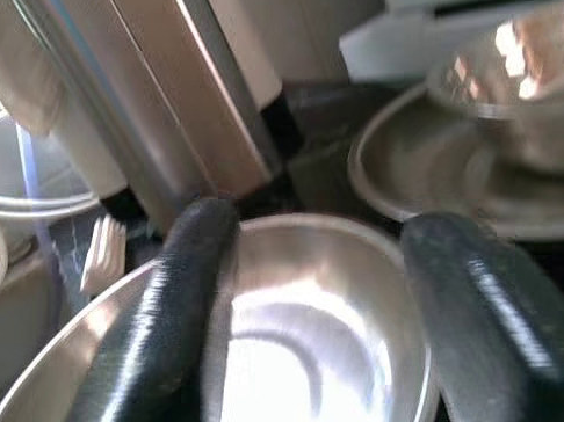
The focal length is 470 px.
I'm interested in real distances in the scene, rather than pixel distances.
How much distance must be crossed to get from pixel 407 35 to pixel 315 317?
377 millimetres

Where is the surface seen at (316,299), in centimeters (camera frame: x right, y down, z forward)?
(1.4, 3.8, 19.8)

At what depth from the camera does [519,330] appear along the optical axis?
0.062 metres

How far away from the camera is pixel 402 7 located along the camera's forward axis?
0.470m

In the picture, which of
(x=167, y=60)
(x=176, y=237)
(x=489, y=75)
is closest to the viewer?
(x=176, y=237)

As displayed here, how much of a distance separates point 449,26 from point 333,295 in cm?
34.0

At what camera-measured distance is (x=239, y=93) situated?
0.319 m

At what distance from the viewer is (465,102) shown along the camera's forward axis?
0.204 metres

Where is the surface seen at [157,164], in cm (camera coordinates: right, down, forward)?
(-8.6, -3.2, 31.3)

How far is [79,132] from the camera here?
377 mm

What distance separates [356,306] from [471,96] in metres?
0.123

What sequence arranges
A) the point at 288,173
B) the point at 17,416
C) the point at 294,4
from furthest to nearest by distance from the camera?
the point at 294,4
the point at 288,173
the point at 17,416

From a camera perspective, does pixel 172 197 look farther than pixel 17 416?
Yes

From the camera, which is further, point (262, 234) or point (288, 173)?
point (288, 173)

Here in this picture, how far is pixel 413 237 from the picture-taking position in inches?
3.59

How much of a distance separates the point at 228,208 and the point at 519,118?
15.3 centimetres

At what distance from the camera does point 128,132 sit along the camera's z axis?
11.92 inches

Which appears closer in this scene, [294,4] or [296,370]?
[296,370]

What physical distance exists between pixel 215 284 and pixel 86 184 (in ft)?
1.257

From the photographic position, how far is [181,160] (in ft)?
1.031

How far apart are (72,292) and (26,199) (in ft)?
0.499

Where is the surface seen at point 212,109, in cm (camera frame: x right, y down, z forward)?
(-4.7, -6.8, 30.9)

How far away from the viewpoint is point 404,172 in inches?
9.76
